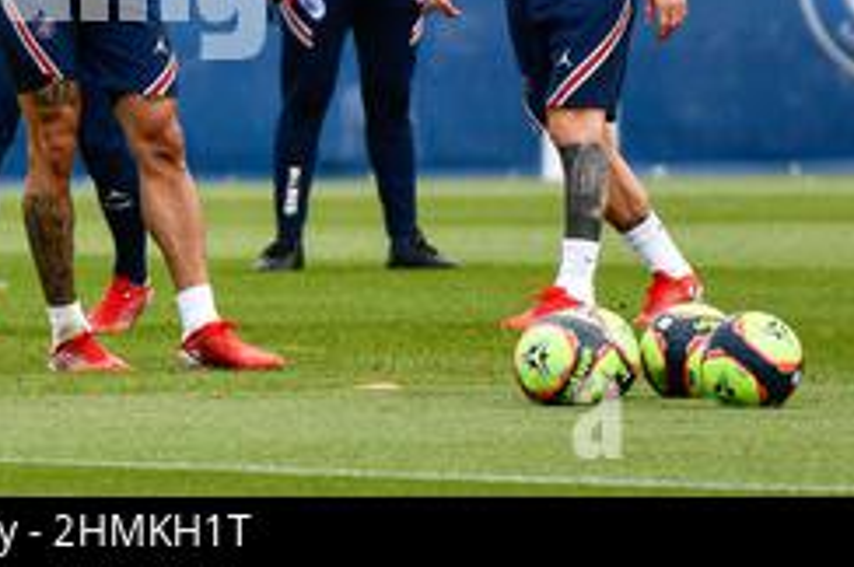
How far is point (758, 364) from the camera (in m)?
11.16
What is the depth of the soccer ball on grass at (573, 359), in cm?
1129.7
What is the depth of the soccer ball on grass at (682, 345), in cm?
1146.9
